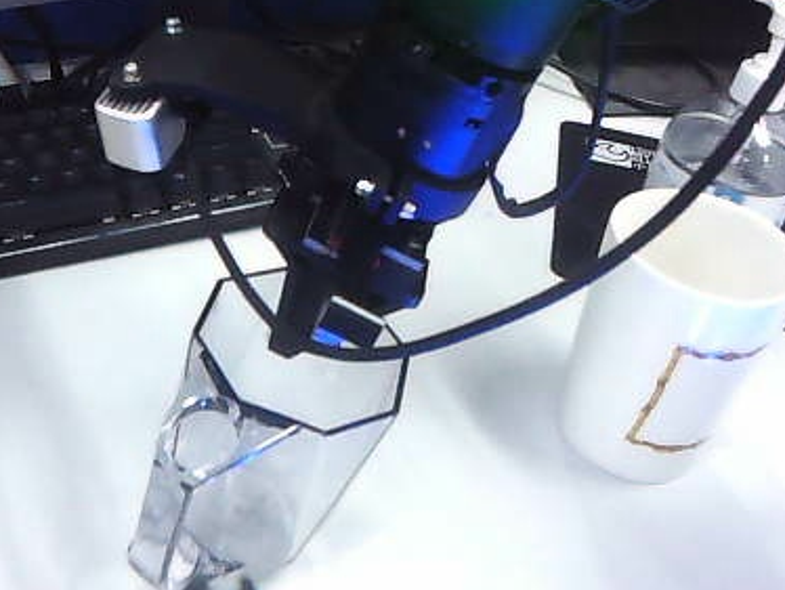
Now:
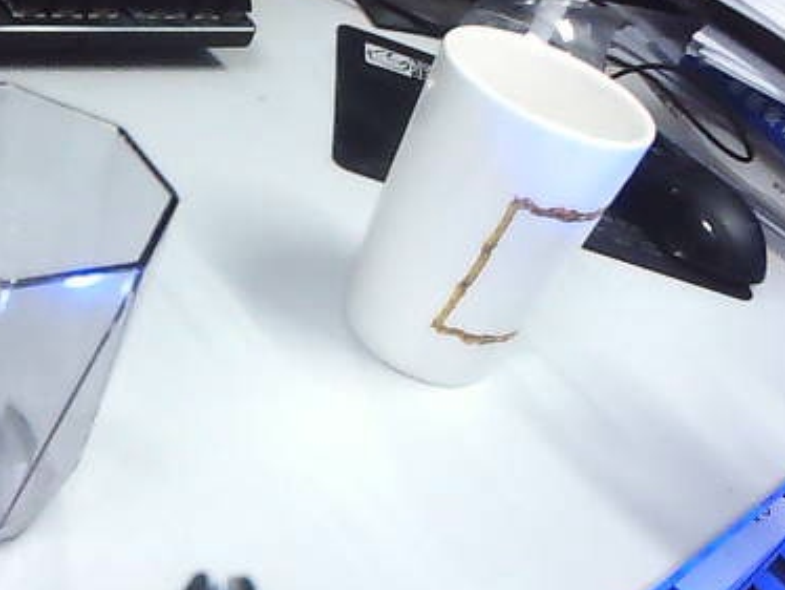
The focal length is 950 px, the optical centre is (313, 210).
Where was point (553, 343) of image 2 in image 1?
[753, 436]
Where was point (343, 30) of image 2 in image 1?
[565, 127]
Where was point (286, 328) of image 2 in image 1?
[508, 437]
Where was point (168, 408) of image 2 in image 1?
[416, 510]
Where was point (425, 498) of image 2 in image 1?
[622, 583]
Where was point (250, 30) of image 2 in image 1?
hidden
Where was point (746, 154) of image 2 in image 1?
out of view
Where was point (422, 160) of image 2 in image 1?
[603, 312]
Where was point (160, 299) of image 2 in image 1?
[408, 417]
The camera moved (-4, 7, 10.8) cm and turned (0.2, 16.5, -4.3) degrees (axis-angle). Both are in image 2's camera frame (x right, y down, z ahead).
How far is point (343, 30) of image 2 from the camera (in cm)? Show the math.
In image 1: (565, 127)
Lens distortion: small
Without the rotation = (565, 127) rotated by (-0.2, -16.5, 4.3) degrees = (291, 141)
Disparity in y = 141 - 30 = 111 px
Pixels from centre = 141 - 210 = -69 px
Depth = (focal length · move down - pixels from centre · move ahead) / disparity = (950 · 7 - (-69) · 10.8) / 111 = (6650 - (-745.2)) / 111 = 7395.2 / 111 = 66.6 cm
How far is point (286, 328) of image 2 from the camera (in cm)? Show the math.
In image 1: (508, 437)
Lens distortion: small
Without the rotation = (508, 437) rotated by (-0.2, -16.5, 4.3) degrees = (214, 441)
Disparity in y = 441 - 328 = 113 px
Pixels from centre = 441 - 210 = 231 px
Depth = (focal length · move down - pixels from centre · move ahead) / disparity = (950 · 7 - 231 · 10.8) / 113 = (6650 - 2494.8) / 113 = 4155.2 / 113 = 36.8 cm
